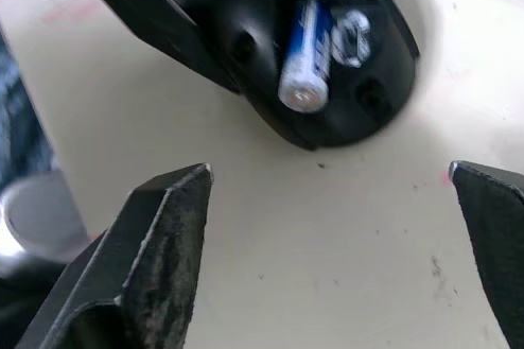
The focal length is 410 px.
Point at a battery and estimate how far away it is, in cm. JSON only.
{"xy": [304, 58], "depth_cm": 12.7}
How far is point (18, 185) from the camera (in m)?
0.328
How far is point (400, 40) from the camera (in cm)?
13.3
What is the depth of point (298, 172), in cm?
14.9
